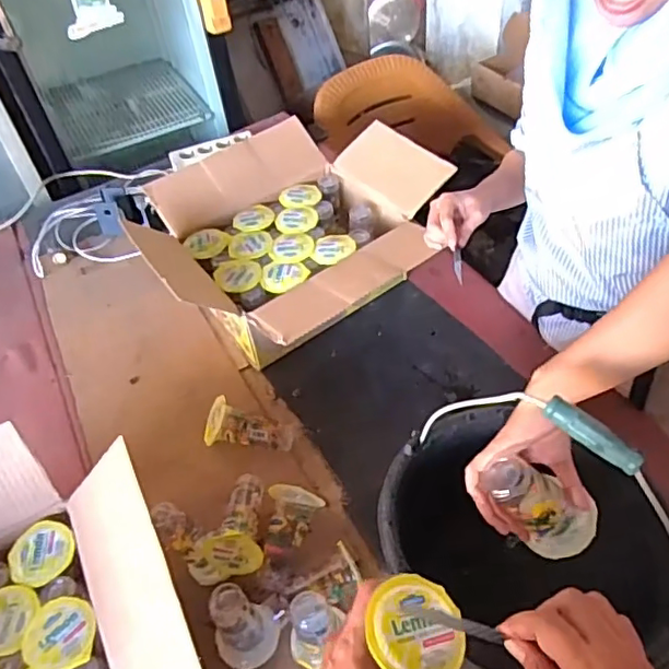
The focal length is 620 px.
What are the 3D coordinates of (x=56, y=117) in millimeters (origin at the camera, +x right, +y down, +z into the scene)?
(-702, -548, 1577)

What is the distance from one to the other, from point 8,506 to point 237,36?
62.18 inches

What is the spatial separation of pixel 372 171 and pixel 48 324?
655mm

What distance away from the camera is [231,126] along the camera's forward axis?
1.59 m

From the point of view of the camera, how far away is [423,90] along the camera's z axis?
1685 millimetres

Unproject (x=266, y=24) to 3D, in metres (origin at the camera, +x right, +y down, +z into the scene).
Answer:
(-0.205, -0.931, 1.877)

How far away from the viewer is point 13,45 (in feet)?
4.03

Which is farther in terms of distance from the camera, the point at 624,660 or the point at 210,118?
the point at 210,118

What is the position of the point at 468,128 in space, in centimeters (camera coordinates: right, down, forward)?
(37.2, -57.2, 173.5)

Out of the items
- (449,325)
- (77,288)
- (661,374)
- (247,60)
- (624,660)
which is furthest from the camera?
(247,60)

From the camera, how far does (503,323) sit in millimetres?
1030

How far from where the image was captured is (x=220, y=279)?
3.269 feet

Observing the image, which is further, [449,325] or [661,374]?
[449,325]

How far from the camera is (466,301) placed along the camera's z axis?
3.534ft

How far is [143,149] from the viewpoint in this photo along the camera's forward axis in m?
1.58

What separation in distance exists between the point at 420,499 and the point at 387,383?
0.711ft

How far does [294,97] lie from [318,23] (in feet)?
0.81

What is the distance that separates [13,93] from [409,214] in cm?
88.9

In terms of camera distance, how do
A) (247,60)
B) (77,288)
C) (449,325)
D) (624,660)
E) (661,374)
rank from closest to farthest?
1. (624,660)
2. (661,374)
3. (449,325)
4. (77,288)
5. (247,60)

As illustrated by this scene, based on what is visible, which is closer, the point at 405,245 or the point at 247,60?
the point at 405,245

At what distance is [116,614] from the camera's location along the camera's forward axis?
0.64 metres

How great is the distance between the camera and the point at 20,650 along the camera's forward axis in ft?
2.11

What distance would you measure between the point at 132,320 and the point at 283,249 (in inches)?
13.01
